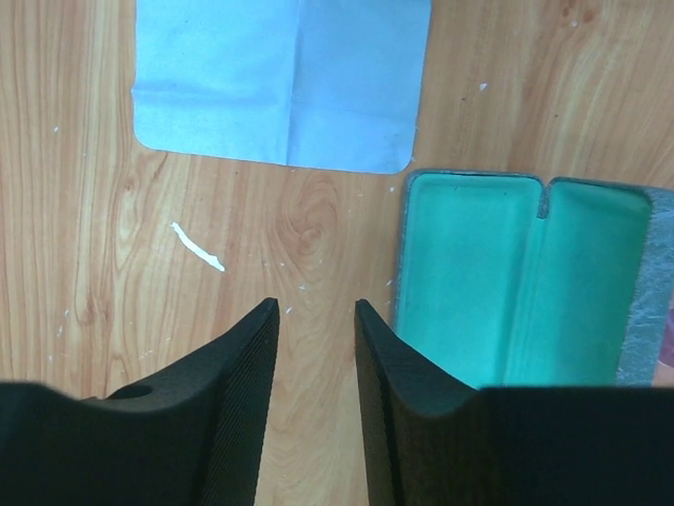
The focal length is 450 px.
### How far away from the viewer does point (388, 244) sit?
23.4 centimeters

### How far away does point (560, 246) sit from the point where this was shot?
21.1 centimeters

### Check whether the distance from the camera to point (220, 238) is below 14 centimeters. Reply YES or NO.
NO

